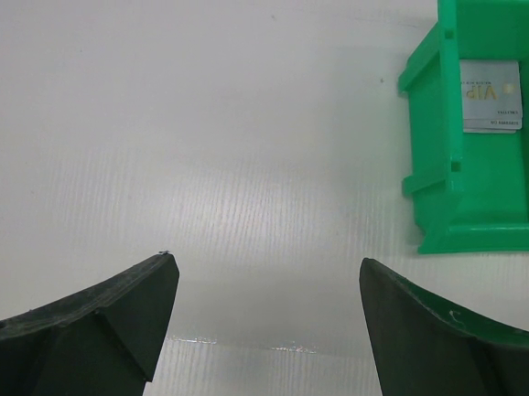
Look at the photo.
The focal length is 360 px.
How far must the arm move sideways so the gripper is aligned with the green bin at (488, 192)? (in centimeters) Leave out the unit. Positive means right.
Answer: +18.3
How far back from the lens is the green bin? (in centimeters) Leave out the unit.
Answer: 30.5
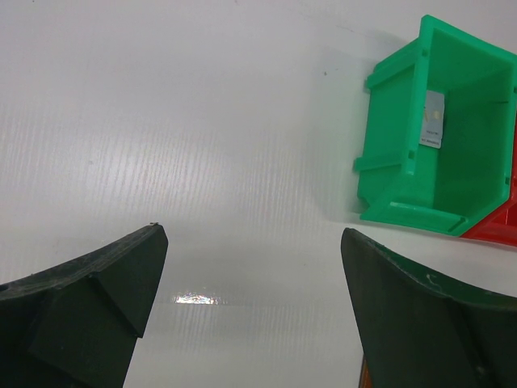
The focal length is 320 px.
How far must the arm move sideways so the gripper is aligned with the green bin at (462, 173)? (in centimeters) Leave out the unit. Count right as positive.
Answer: +20.7
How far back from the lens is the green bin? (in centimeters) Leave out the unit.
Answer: 31.9
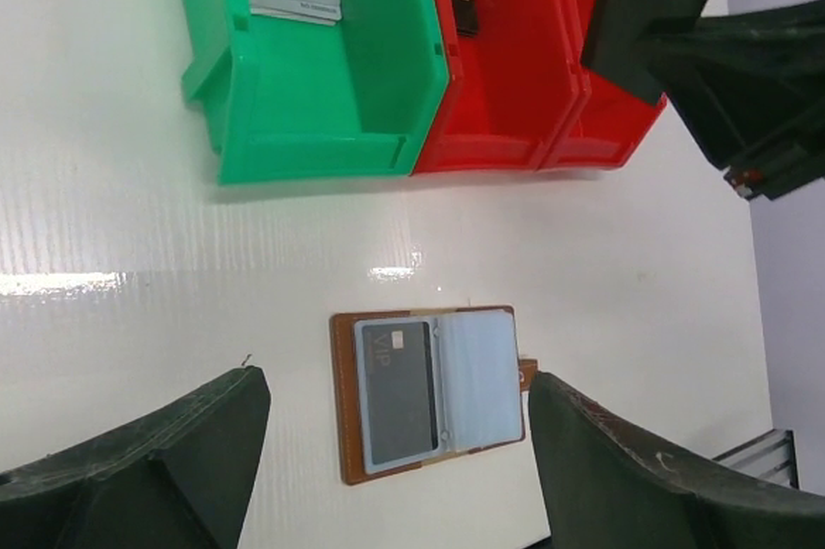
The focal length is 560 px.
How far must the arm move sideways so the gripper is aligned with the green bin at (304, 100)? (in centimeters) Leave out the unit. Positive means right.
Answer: -6.4
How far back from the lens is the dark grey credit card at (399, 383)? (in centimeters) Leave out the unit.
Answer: 35.4
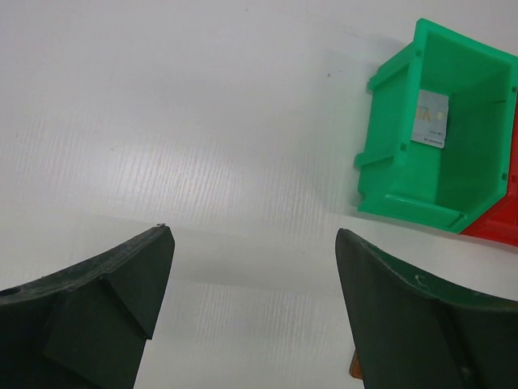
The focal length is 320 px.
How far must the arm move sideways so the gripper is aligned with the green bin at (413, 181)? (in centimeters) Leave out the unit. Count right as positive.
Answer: +17.4
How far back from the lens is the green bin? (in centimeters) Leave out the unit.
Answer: 35.8
